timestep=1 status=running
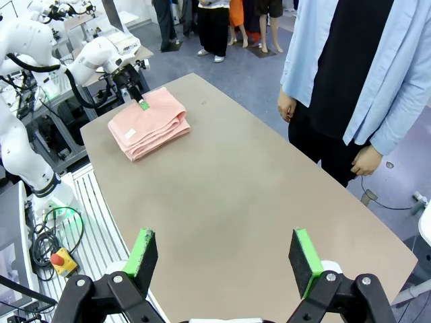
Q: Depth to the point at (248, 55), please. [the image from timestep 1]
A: 3.07 m
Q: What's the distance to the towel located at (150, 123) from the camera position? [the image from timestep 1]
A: 0.82 m
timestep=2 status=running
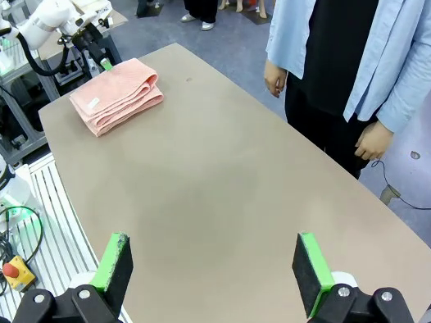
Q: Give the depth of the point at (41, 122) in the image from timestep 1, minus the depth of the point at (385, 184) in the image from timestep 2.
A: 0.42 m
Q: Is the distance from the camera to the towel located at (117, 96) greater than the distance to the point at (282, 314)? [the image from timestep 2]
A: yes
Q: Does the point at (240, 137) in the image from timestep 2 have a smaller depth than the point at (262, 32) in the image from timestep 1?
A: yes
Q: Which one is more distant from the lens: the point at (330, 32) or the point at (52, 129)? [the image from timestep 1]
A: the point at (52, 129)
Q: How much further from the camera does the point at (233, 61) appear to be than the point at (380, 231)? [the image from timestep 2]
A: 1.96 m
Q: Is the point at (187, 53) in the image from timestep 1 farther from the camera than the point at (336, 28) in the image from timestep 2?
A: yes
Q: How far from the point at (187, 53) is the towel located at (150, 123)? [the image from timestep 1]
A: 2.92 m
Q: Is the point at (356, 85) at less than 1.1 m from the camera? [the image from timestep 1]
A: yes
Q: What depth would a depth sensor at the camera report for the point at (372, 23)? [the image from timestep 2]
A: 0.51 m
